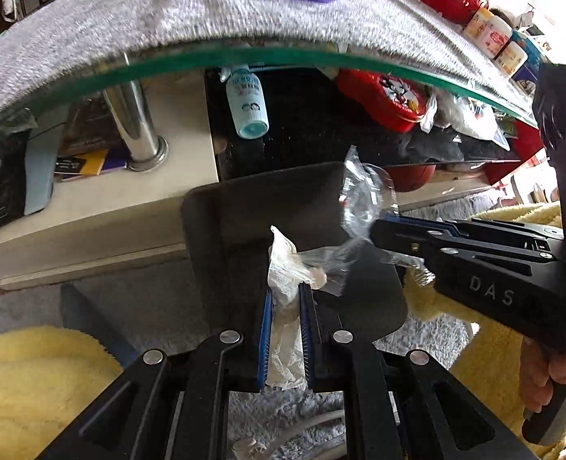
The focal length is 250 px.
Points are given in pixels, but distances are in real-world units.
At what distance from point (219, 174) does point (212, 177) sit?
1.2cm

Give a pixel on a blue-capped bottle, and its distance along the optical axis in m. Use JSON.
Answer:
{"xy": [245, 101], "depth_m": 0.255}

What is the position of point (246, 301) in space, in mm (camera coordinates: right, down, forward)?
(-32, 61, 207)

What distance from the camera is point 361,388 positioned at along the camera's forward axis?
0.170ft

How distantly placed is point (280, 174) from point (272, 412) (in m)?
0.397

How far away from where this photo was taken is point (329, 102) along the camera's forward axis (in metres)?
0.340

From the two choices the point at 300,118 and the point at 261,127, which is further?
the point at 300,118

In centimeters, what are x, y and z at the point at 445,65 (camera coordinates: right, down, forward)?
(13.6, -13.8, 14.2)

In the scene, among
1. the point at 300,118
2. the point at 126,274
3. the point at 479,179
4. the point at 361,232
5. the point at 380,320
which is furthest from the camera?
the point at 479,179

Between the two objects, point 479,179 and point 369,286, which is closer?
point 369,286

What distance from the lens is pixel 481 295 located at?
0.201ft

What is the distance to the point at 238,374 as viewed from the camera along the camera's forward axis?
0.210 ft

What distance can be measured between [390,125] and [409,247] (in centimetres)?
29.6

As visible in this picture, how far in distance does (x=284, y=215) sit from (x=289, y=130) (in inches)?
5.18

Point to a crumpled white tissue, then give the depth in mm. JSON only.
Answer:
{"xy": [284, 277], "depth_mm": 118}

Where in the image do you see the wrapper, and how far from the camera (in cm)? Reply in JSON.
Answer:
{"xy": [361, 196], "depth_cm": 14.8}

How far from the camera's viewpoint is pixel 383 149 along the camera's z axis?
0.331 metres

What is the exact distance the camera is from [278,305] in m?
0.117

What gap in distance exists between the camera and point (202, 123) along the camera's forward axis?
10.61 inches

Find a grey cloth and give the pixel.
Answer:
(124,19)

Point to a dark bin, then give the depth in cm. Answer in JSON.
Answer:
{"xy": [245, 217], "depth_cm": 23.0}

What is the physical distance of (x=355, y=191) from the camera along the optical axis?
0.489 ft

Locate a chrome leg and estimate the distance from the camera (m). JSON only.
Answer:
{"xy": [135, 127], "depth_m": 0.187}
